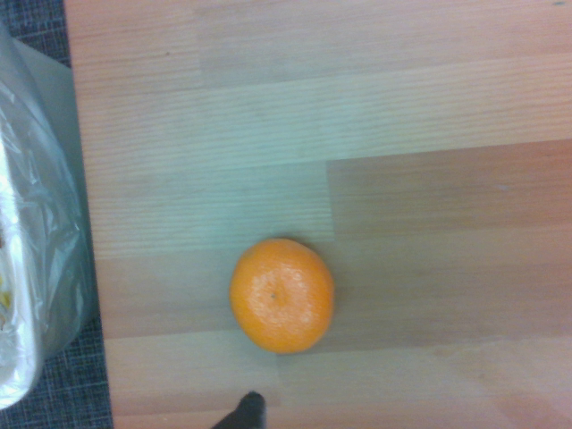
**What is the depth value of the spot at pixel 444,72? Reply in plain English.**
From the viewpoint of this photo, the spot at pixel 444,72 is 0.280 meters away.

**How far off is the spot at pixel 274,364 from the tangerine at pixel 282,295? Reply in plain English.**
The spot at pixel 274,364 lies at a distance from the tangerine at pixel 282,295 of about 0.055 meters.

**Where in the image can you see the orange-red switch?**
I don't see an orange-red switch.

